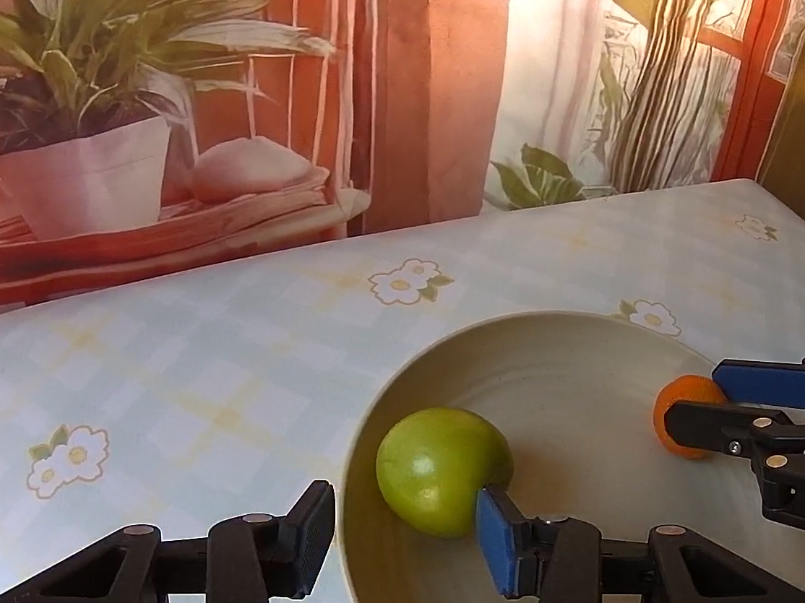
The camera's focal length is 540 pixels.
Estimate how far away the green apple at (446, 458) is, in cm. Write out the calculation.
True span ~ 4.4 cm
Edge pixels: (402, 518), (479, 416)
Span in pixels = sqrt((479 - 402)**2 + (518 - 416)**2) = 128 px
Depth = focal length * true span / span in pixels = 540 * 4.4 / 128 = 18.6 cm
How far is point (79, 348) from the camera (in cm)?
25.8
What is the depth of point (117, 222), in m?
0.35
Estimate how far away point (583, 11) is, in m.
0.35
